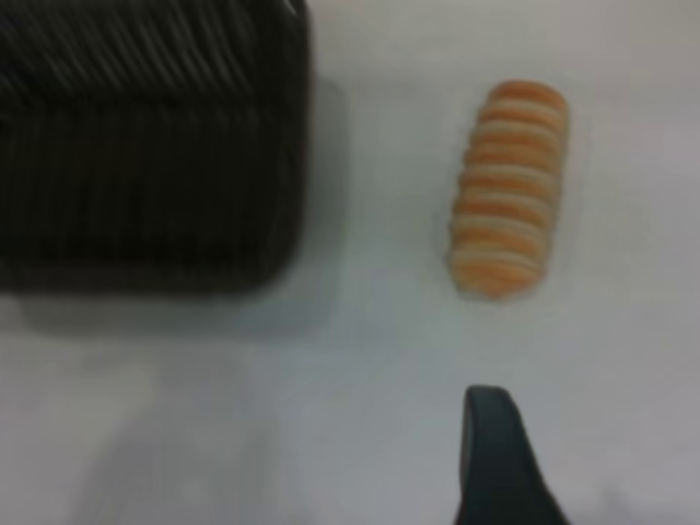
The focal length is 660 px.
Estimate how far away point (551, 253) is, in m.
0.431
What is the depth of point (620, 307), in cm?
41.1
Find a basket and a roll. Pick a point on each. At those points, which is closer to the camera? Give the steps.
Basket: at (141, 153), depth ≈ 50.3 cm
Roll: at (508, 187), depth ≈ 40.8 cm
Compare the depths: 40.8 < 50.3
Closer to the camera: roll
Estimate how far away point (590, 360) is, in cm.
40.4
